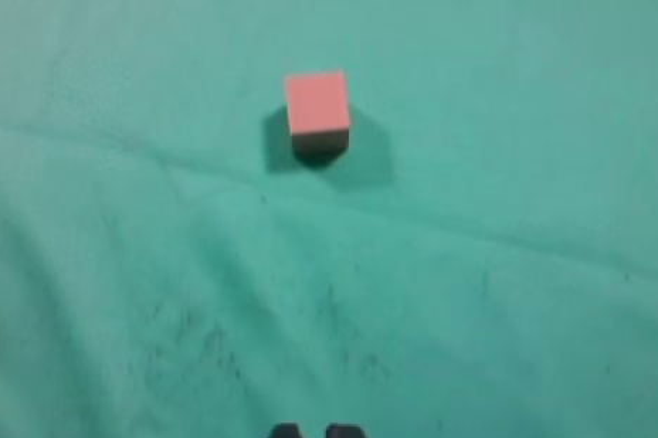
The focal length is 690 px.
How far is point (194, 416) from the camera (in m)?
0.35
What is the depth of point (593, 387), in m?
0.35
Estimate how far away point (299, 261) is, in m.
0.37
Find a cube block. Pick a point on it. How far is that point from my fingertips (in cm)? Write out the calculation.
Where the fingertips would meet: pixel (311, 426), depth ≈ 12.1 cm
Cube block: pixel (316, 97), depth ≈ 35.4 cm
Forward = object depth - fingertip depth = 35.4 - 12.1 = 23.3 cm
Right of the fingertips ≈ 0.1 cm
Down from the fingertips ≈ -11.9 cm
Straight-line distance = √(forward² + right² + down²) = √(23.3² + 0.1² + (-11.9)²) = 26.2 cm
